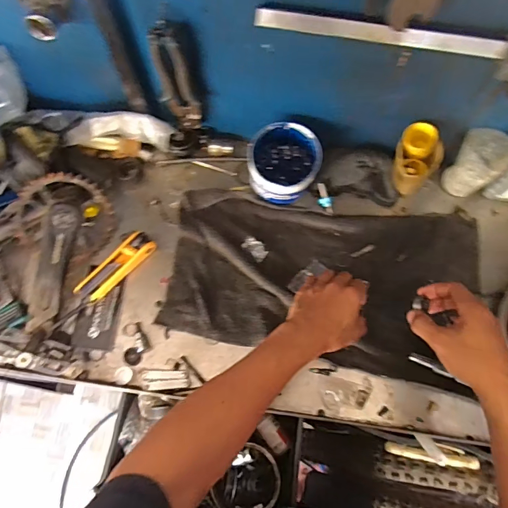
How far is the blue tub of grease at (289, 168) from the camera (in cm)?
61.2
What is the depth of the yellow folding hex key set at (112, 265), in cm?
60.8
